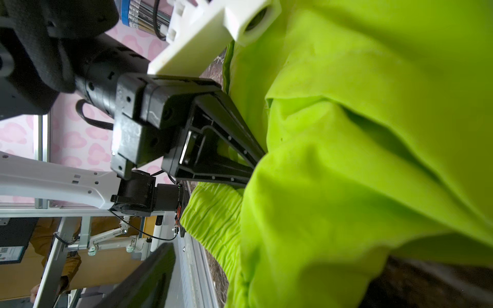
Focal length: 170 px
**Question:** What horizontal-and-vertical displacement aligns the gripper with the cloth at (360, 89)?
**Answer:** 3.7 cm to the right, 8.1 cm up

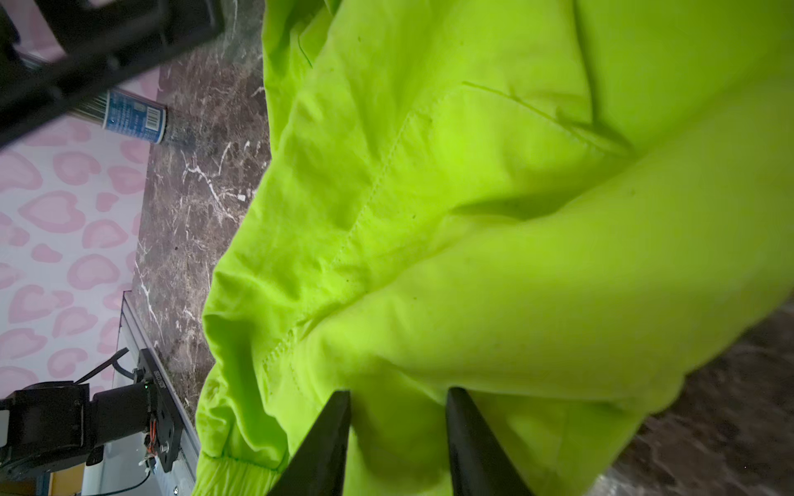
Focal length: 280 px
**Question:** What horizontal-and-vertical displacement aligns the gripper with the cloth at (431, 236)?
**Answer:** 1.6 cm to the right, 3.6 cm up

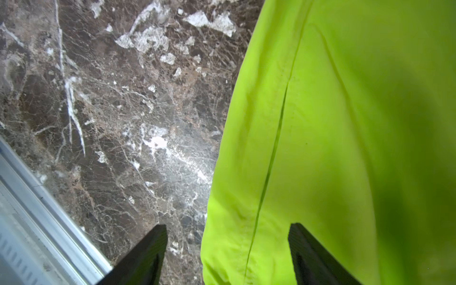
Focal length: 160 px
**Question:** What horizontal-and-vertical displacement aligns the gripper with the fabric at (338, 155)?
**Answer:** 8.4 cm to the right, 2.6 cm up

